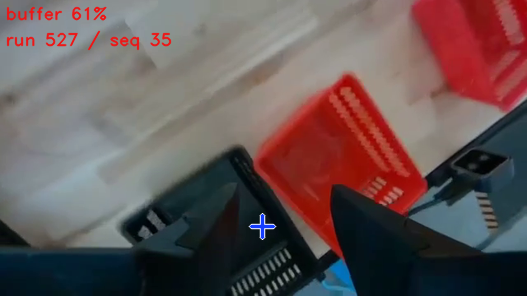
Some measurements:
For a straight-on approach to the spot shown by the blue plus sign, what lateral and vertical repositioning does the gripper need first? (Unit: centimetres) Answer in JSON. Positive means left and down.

{"left_cm": 1.4, "down_cm": 11.3}

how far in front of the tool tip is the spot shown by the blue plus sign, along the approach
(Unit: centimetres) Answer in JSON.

{"estimate_cm": 13.6}

